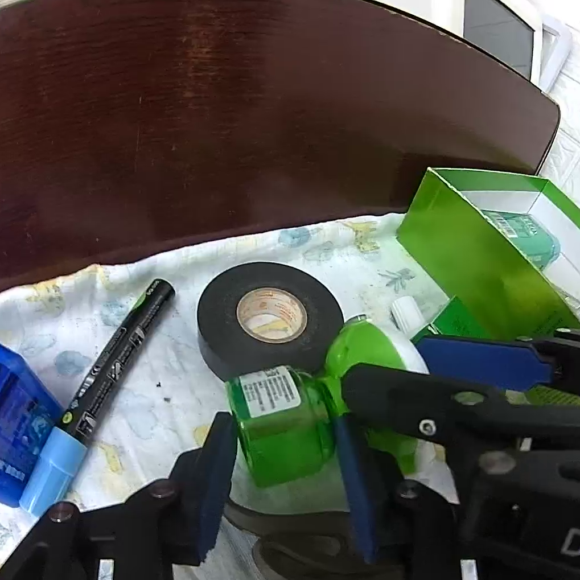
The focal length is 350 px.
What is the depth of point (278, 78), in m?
0.13
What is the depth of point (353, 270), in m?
0.23
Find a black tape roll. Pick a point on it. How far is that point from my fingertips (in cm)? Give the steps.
Where the fingertips would meet: pixel (294, 427), depth ≈ 13.1 cm
Black tape roll: pixel (268, 317), depth ≈ 17.6 cm
Forward = object depth - fingertip depth = 17.6 - 13.1 = 4.5 cm
Right of the fingertips ≈ -1.3 cm
Down from the fingertips ≈ -4.4 cm
Total distance = √(forward² + right² + down²) = √(4.5² + (-1.3)² + (-4.4)²) = 6.4 cm
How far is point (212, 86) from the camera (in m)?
0.12
